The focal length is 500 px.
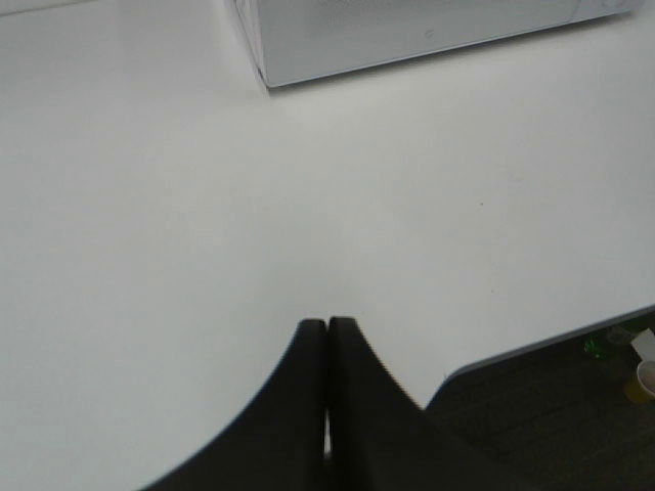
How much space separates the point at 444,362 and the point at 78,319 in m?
0.26

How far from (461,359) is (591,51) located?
389 mm

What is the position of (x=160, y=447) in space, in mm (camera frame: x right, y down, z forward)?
(-101, 138, 312)

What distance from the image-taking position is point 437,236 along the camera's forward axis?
40.3 cm

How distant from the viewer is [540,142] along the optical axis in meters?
0.46

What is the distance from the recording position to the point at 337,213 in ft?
1.38

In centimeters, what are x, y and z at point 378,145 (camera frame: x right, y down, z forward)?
(4.8, -7.1, 46.5)

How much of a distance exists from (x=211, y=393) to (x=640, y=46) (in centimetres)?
55.3

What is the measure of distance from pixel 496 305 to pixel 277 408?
1.042ft

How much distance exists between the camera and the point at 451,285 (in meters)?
0.38

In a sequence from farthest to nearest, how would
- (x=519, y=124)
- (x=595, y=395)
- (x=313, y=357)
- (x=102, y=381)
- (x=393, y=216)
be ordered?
(x=595, y=395), (x=519, y=124), (x=393, y=216), (x=102, y=381), (x=313, y=357)

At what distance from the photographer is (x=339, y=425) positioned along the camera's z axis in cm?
8.9

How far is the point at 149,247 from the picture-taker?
402 millimetres

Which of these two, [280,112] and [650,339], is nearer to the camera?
[280,112]

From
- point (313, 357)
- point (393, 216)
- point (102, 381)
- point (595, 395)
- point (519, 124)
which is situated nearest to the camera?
point (313, 357)

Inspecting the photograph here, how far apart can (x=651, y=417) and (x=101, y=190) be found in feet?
3.95

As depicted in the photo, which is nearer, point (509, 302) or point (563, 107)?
point (509, 302)

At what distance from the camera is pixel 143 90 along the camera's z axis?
1.700 ft

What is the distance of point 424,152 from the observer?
0.46m

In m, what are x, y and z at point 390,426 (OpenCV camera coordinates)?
(0.009, 0.029, 0.074)

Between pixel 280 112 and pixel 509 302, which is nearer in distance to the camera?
pixel 509 302

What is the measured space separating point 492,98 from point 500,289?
0.711 ft

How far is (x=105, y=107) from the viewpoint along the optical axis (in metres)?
0.50
